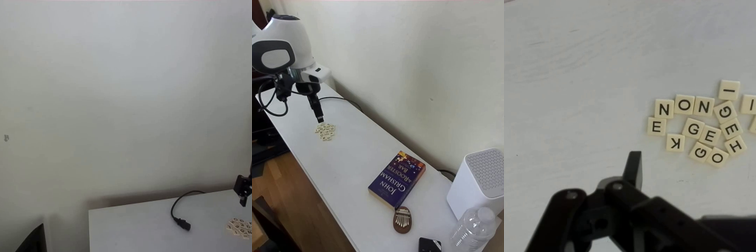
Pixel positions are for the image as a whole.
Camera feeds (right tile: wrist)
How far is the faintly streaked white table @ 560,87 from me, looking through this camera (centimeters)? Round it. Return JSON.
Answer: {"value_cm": 25}
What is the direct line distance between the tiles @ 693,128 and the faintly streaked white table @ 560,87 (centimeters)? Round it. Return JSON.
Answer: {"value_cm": 14}
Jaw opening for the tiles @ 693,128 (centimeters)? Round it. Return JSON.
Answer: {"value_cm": 2}
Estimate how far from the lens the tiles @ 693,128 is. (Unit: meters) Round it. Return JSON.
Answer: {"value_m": 0.26}
